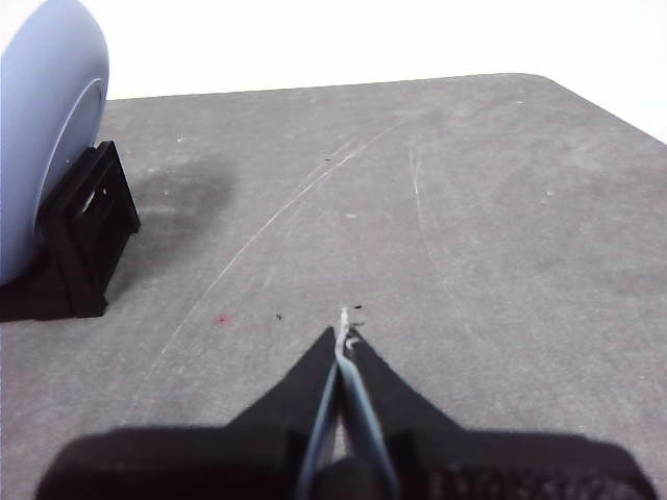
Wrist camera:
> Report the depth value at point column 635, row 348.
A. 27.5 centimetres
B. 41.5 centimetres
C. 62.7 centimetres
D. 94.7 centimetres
A. 27.5 centimetres
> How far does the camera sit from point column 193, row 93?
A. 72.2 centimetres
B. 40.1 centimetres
A. 72.2 centimetres
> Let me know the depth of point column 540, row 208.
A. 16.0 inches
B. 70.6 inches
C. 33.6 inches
A. 16.0 inches
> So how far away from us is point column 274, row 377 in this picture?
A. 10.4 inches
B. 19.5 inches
A. 10.4 inches
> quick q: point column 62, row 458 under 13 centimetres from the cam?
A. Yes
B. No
A. Yes
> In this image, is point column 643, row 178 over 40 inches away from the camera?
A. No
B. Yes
A. No
